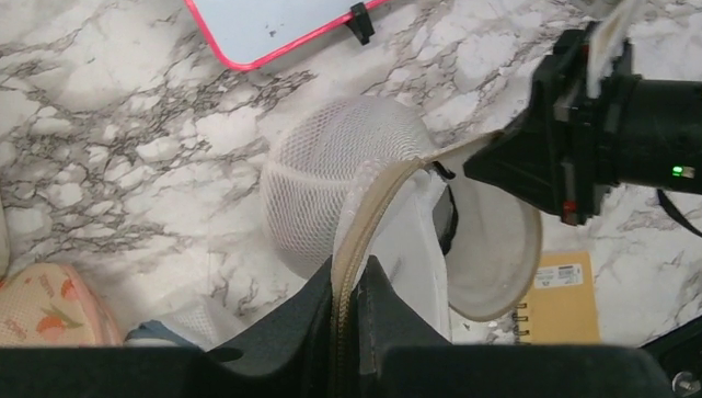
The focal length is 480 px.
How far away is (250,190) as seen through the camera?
45.7 centimetres

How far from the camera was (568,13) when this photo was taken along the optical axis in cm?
48.7

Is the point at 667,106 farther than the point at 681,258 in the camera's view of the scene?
No

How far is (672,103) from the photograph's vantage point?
0.222 m

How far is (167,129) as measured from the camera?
46.0 centimetres

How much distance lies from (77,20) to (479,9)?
0.397 m

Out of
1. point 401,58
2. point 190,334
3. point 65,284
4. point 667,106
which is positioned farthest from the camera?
point 401,58

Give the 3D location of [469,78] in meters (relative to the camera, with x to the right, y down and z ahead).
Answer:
(0.120, -0.122, 0.476)

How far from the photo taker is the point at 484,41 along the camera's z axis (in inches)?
18.93

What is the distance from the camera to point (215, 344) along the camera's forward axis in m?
0.374

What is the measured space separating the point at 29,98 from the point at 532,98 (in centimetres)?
45.3

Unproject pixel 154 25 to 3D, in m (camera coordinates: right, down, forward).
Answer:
(-0.190, -0.168, 0.469)

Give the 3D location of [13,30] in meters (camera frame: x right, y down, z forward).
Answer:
(-0.321, -0.161, 0.464)

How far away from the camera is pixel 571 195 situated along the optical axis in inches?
10.50

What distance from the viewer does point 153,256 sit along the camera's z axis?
1.468 ft

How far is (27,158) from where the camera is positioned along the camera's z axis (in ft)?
1.483

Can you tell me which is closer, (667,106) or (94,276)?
(667,106)

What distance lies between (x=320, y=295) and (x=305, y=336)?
2.2cm

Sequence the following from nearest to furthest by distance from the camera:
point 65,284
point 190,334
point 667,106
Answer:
point 667,106 < point 190,334 < point 65,284

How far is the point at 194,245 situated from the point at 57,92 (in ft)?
0.640

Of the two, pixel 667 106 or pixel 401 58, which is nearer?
pixel 667 106

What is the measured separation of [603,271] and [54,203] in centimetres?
53.3

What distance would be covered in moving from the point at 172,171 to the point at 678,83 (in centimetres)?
40.4
